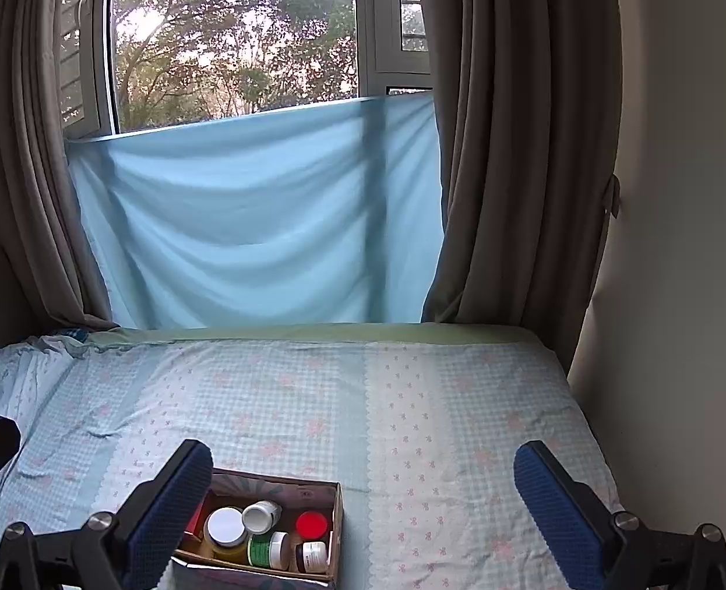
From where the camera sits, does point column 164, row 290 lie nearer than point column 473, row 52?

no

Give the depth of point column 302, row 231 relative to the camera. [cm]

108.5 cm

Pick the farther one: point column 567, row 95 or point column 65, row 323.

point column 65, row 323

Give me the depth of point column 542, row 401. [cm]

72.8 cm

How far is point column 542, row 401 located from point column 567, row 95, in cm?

73.3 cm

